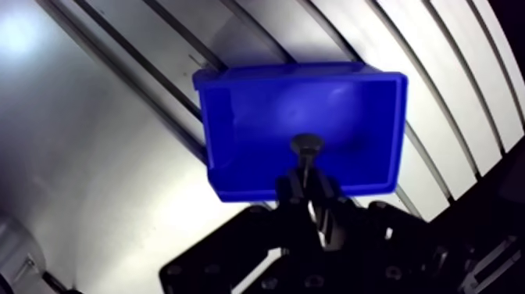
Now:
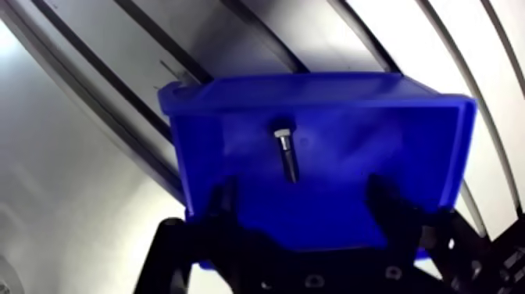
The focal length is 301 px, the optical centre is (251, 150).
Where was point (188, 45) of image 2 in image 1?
[210, 44]
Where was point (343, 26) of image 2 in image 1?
[320, 30]
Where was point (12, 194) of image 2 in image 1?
[49, 167]
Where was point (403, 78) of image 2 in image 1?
[365, 65]
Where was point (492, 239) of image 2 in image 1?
[454, 196]
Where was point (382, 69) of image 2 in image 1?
[349, 59]
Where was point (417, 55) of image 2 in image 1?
[375, 48]
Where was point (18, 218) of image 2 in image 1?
[52, 189]
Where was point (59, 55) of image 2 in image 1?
[104, 50]
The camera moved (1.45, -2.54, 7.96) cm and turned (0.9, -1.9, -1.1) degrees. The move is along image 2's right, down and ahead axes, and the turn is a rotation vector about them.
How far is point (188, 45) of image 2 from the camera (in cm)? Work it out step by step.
Same point in image 1: (210, 44)
Lens distortion: too large to triangulate
Estimated depth: about 18.9 cm
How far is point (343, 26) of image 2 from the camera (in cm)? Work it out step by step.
Same point in image 1: (320, 30)
Lens distortion: too large to triangulate
Estimated depth: about 17.6 cm
